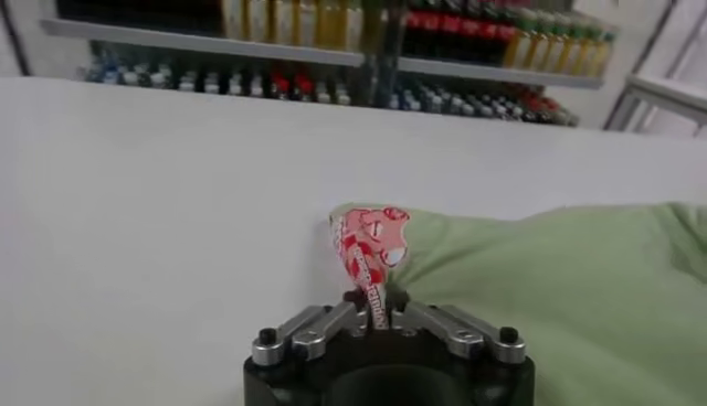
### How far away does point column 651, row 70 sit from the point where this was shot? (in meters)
About 2.191 m.

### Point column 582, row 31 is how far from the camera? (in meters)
About 1.303 m.

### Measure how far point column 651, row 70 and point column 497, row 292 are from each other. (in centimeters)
About 271.5 cm.

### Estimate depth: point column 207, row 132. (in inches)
About 15.8 in.

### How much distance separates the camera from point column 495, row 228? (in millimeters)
About 323 mm.

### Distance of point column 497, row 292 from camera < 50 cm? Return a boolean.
True

